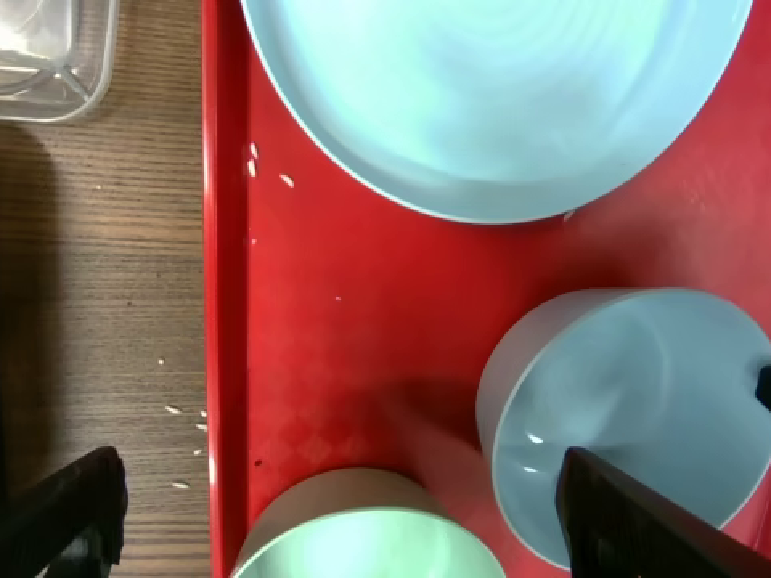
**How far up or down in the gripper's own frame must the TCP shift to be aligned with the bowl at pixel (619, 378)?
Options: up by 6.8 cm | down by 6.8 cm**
down by 6.8 cm

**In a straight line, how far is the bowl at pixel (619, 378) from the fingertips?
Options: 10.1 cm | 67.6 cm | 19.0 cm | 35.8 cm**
19.0 cm

